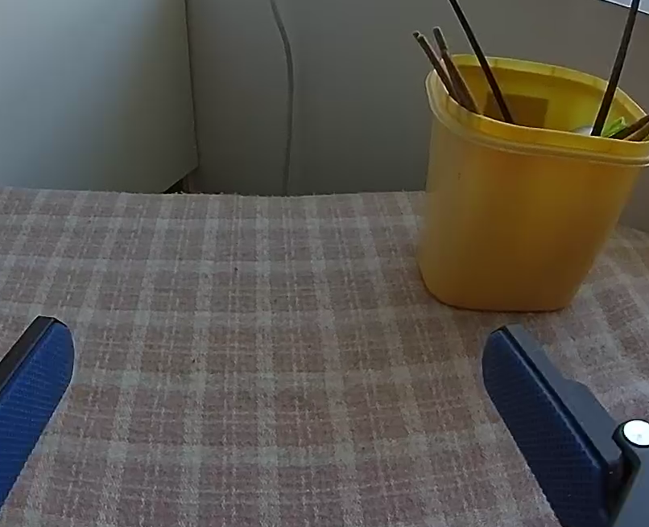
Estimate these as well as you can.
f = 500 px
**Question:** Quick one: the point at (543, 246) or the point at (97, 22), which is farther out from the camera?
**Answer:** The point at (97, 22).

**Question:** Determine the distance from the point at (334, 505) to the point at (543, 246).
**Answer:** 18.6 centimeters.

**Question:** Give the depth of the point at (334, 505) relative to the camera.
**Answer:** 22.5 centimeters.

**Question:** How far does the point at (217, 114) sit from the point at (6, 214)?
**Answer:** 32.6 centimeters.

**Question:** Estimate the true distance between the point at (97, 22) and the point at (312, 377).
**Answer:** 40.2 centimeters.

